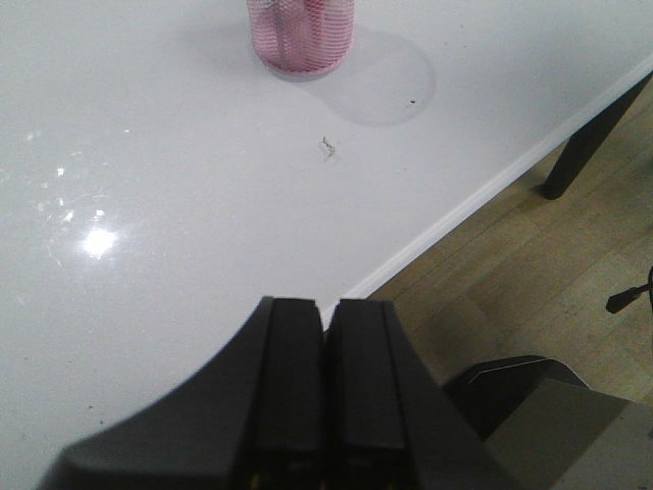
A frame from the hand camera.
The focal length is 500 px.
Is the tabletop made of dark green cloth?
No, the tabletop is white and shiny, not dark green cloth.
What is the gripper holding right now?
Nothing that can be seen.
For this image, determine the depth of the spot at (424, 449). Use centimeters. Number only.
6.9
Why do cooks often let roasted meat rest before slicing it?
Resting helps the meat keep its juices, so less runs out when it is cut.
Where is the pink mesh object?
The pink mesh object is standing on the white table, near its far edge in the view.
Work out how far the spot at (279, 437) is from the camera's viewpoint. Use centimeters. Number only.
7.1
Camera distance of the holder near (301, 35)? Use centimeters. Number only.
35.4
